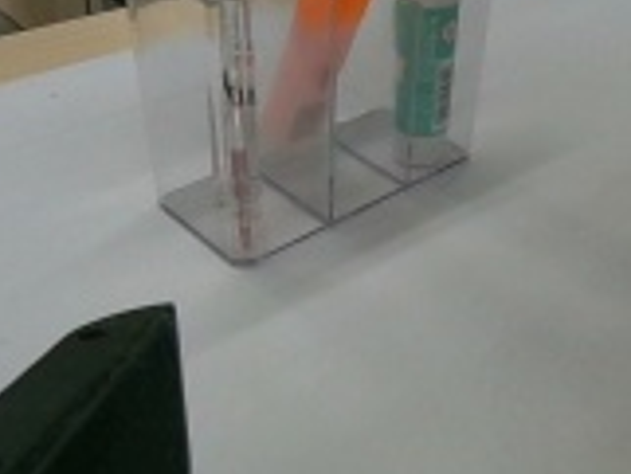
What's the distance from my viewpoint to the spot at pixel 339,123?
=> It's about 308 millimeters away.
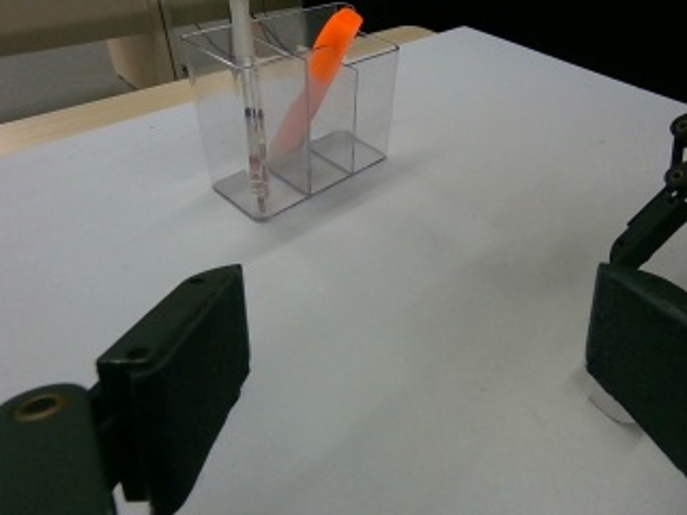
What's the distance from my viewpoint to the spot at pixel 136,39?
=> It's about 1700 millimeters away.
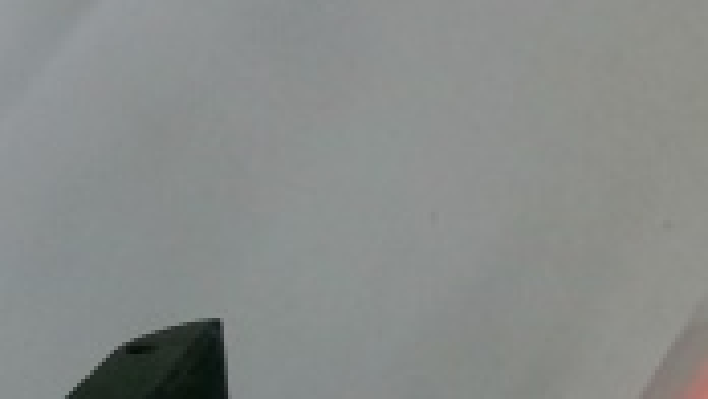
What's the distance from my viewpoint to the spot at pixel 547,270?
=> It's about 188 millimeters away.
